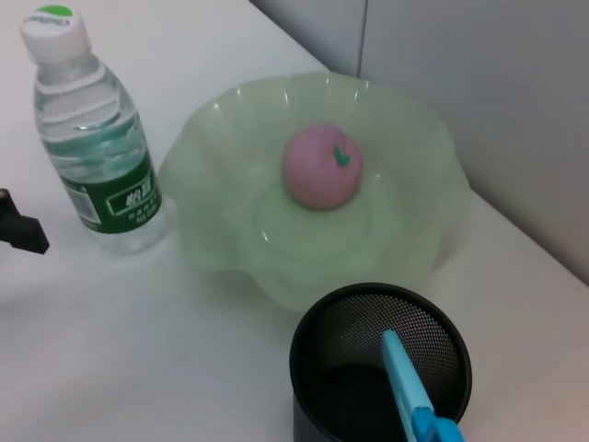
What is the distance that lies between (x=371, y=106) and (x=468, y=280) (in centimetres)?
16.0

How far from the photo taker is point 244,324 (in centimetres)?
38.1

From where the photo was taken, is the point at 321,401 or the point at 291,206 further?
the point at 291,206

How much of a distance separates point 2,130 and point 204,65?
0.633ft

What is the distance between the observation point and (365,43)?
1.680 feet

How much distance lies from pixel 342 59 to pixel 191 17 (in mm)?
177

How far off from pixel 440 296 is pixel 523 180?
0.112 metres

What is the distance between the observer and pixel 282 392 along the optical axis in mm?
352

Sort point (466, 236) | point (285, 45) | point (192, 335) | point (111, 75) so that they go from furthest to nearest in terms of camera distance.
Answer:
1. point (285, 45)
2. point (466, 236)
3. point (192, 335)
4. point (111, 75)

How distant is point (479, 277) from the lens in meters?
0.407

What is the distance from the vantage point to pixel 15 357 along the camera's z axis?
1.196ft

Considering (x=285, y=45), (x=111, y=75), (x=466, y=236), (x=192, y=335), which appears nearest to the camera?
(x=111, y=75)

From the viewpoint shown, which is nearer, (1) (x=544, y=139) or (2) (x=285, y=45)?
(1) (x=544, y=139)

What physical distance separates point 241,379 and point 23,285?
173mm

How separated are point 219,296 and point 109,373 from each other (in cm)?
8.6

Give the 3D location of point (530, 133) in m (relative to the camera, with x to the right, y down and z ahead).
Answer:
(0.163, -0.062, 0.397)

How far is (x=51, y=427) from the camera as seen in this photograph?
13.29 inches

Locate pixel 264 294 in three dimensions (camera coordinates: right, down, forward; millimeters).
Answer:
(-26, 51, 395)

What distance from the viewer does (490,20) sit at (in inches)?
15.03

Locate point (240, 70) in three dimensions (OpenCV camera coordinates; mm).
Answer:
(-59, -150, 553)

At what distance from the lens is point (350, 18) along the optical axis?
0.516 metres

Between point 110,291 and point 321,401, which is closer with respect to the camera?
point 321,401

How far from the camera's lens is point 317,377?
34.0cm
